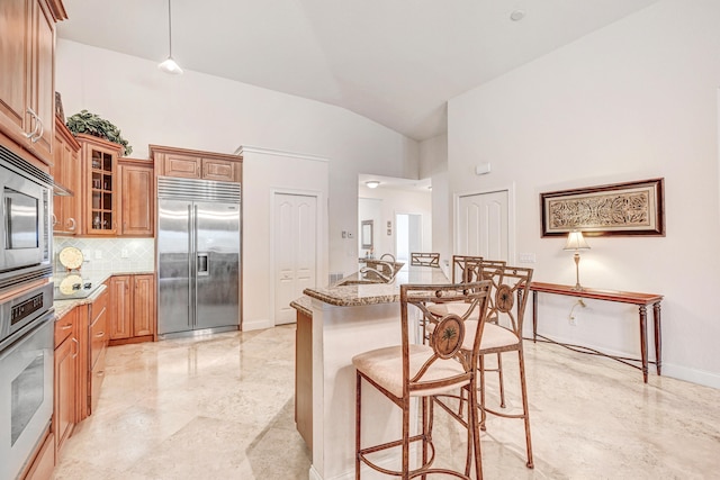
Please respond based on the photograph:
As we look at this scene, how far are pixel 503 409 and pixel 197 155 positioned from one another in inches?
178

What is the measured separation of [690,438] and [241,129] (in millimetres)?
6025

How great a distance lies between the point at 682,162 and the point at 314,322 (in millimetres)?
3687

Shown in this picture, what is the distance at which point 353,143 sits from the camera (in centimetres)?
658

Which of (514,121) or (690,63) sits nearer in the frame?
(690,63)

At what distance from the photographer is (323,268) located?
213 inches

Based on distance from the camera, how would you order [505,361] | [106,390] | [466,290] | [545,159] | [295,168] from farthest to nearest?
1. [295,168]
2. [545,159]
3. [505,361]
4. [106,390]
5. [466,290]

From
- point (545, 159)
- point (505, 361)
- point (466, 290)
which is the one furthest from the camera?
point (545, 159)

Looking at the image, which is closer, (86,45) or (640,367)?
(640,367)

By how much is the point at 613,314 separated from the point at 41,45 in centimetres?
489

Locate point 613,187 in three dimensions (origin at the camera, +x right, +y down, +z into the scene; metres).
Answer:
(2.68, -0.56, 3.56)

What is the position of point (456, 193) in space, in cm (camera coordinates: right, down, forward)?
(152, -73, 532)

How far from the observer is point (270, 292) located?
496 centimetres

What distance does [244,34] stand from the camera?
4.45m

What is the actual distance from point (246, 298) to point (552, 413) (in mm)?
3835

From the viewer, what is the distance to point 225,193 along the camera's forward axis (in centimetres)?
461

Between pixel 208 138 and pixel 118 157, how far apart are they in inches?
51.8

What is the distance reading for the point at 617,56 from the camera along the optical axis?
352 centimetres

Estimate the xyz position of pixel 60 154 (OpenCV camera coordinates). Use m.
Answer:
(-2.65, -0.75, 2.98)

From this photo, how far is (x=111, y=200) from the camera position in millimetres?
4168

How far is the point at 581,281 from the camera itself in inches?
152

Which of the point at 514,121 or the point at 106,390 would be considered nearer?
the point at 106,390

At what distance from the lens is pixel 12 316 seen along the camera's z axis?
111 centimetres
